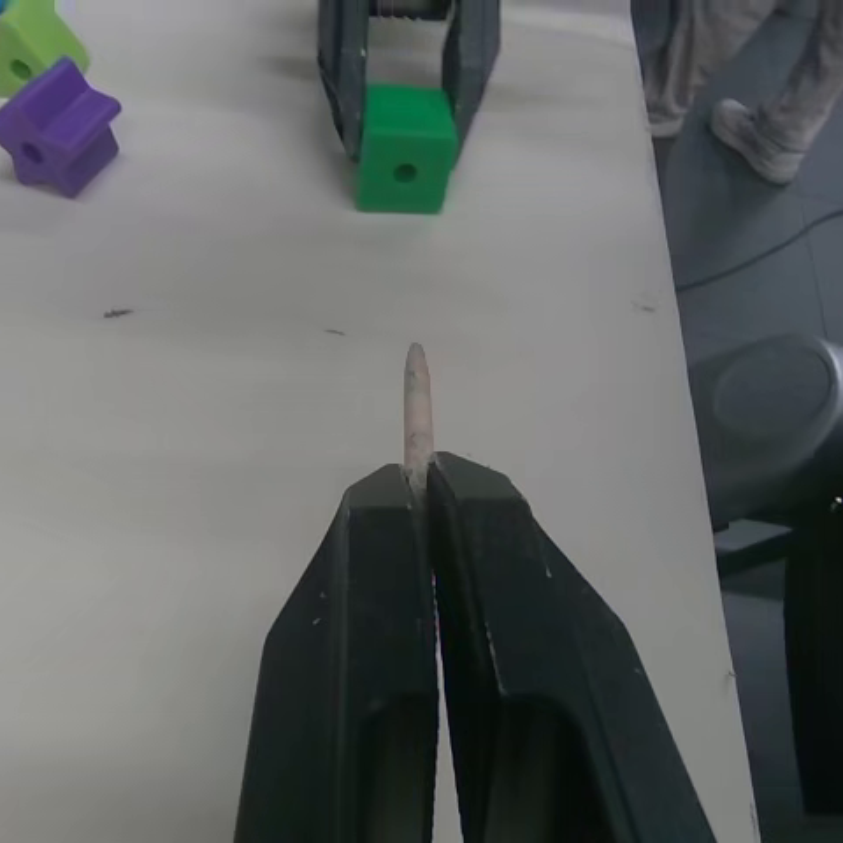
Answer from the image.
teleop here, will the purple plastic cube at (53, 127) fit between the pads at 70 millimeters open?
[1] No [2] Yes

[2]

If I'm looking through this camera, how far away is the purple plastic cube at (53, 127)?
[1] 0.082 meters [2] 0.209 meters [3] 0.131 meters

[2]

